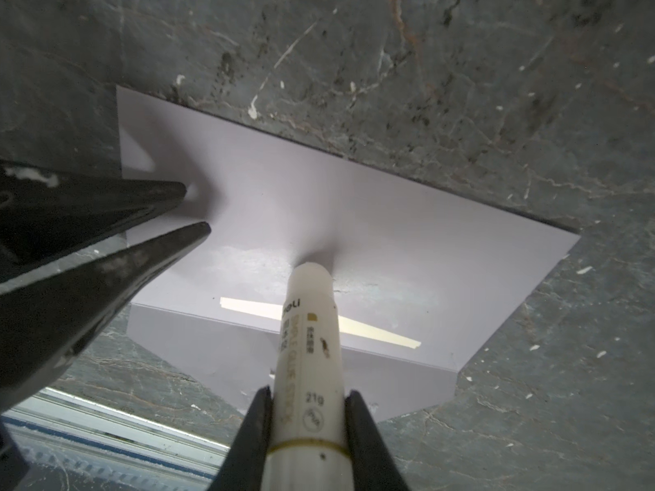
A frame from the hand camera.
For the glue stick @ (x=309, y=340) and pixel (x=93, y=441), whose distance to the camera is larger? Pixel (x=93, y=441).
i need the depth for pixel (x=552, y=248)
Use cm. Around 15.1 centimeters.
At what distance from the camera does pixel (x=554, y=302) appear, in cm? Around 17.4 centimeters.
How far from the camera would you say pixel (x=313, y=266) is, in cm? Around 13.6 centimeters.
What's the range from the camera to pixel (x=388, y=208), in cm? Around 13.4 centimeters.
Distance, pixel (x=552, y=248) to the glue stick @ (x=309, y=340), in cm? Around 13.8 centimeters.
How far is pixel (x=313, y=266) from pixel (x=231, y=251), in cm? Around 4.4 centimeters.
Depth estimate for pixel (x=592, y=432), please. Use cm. Around 26.3 centimeters.
